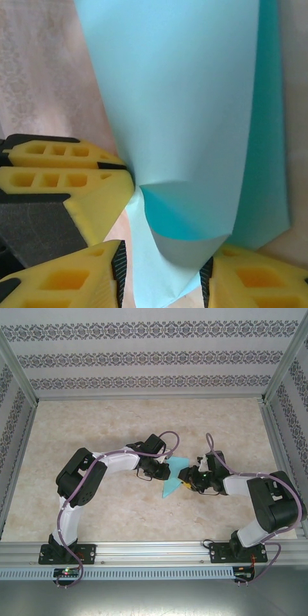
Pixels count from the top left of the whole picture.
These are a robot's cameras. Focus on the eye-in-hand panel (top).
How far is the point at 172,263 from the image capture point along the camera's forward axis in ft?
0.34

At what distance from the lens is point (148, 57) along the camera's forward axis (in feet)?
0.34

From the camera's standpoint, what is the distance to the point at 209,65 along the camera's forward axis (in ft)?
0.26

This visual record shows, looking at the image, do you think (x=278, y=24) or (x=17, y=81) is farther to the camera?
(x=17, y=81)

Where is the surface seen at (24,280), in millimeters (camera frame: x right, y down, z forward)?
(-33, 32, 64)

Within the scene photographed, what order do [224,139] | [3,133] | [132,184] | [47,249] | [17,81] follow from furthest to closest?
1. [3,133]
2. [17,81]
3. [132,184]
4. [47,249]
5. [224,139]

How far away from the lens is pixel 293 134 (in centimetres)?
6.4

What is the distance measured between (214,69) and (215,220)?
0.05m

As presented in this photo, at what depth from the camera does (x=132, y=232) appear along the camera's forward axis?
0.500 feet

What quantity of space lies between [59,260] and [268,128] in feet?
0.23

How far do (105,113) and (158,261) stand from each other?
0.287 ft

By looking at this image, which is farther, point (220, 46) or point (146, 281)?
point (146, 281)

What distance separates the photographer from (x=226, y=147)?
82mm

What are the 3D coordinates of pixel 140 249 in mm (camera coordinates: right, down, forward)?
(-8, 55, 145)

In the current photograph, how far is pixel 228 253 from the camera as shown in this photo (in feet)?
0.26

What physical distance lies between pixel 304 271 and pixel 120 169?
0.325 ft

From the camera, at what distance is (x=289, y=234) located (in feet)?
0.24
